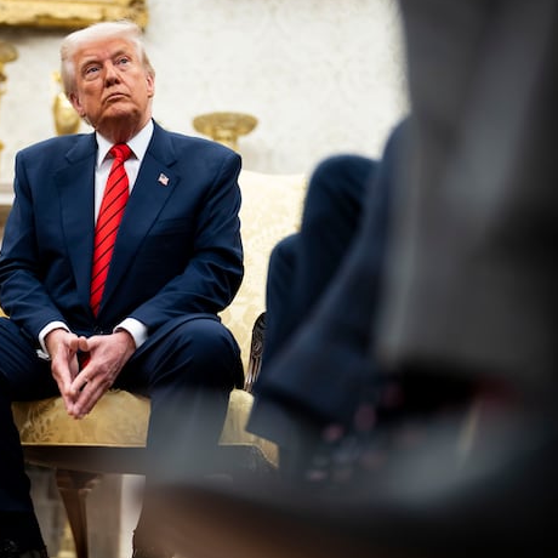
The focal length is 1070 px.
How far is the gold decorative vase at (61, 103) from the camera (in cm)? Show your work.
Edges: (58, 71), (66, 135)
True size ≈ 25.1 cm
Size in pixels = √((66 − 58)² + (135 − 71)²) = 64 px
Distance from the camera = focal length × true size ÷ size in pixels = 1070 × 25.1 ÷ 64 = 419.6 cm
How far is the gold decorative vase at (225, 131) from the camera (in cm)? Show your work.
Edges: (192, 124), (258, 121)
True size ≈ 26.3 cm
Size in pixels = √((258 − 192)² + (124 − 121)²) = 66 px
Distance from the camera = focal length × true size ÷ size in pixels = 1070 × 26.3 ÷ 66 = 426.4 cm
